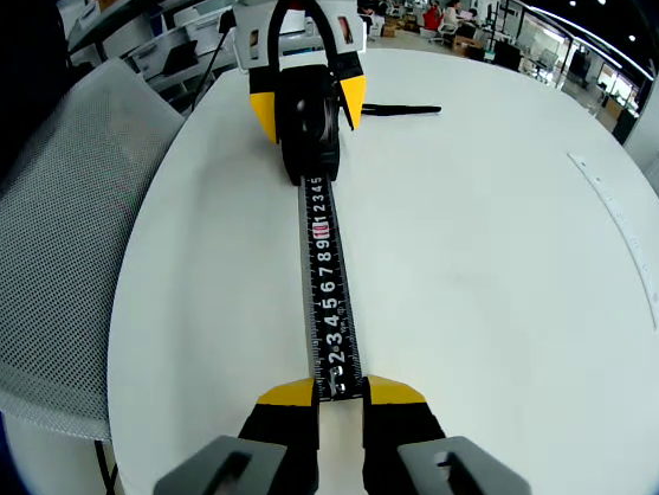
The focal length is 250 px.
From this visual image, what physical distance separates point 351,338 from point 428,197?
125mm

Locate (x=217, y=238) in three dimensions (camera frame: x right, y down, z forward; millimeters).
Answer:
(-86, -8, 179)

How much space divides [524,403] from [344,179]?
0.21 metres

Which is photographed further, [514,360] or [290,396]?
[514,360]

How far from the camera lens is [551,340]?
11.3 centimetres

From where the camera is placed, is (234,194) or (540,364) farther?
(234,194)

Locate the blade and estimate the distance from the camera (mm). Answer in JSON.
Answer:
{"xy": [329, 277], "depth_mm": 144}

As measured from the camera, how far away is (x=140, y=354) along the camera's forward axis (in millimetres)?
132

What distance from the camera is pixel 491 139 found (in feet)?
0.76

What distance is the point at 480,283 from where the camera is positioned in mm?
143

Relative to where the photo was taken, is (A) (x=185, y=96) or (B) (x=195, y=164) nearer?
(B) (x=195, y=164)

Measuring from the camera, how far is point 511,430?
0.291ft

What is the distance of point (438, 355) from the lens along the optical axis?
122 millimetres

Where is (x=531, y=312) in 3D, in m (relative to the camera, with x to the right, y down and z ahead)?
(0.139, 0.043, 0.127)

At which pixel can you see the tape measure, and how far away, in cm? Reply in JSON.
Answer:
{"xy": [307, 116], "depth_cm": 15.4}

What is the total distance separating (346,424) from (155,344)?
0.14 metres

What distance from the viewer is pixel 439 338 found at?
128mm

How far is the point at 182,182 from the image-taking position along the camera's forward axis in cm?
22.4

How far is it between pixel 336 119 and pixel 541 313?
205 mm
